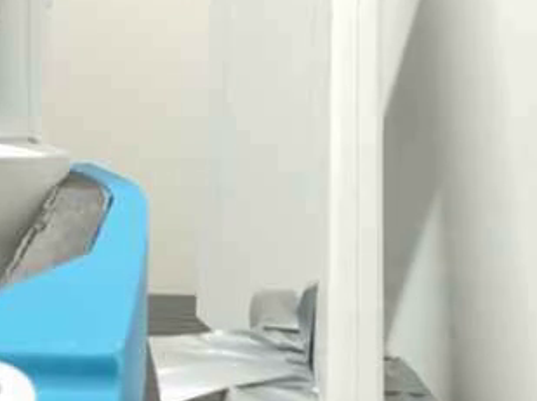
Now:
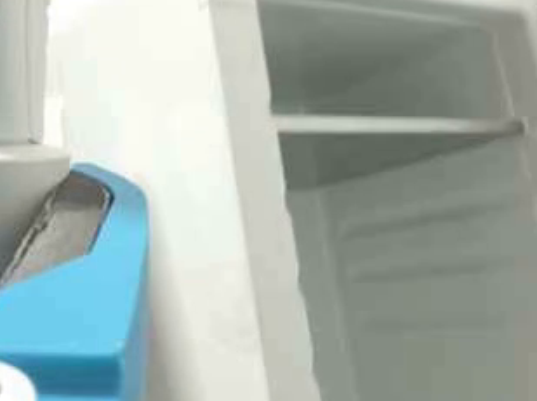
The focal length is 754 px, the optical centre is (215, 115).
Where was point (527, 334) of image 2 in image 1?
out of view
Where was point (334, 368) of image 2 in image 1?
out of view
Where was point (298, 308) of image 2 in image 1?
out of view
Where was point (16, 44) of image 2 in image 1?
moved
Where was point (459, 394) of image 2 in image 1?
out of view
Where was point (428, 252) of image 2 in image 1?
out of view
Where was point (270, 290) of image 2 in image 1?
out of view
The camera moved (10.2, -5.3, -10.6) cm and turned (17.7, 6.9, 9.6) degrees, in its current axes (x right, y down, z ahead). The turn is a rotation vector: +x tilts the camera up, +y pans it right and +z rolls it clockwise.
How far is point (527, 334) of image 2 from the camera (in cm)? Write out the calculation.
Same point in image 1: out of view, so can't triangulate
Estimated depth ~ 59.8 cm
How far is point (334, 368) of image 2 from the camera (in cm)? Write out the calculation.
Same point in image 1: out of view, so can't triangulate
Estimated depth ~ 74.4 cm
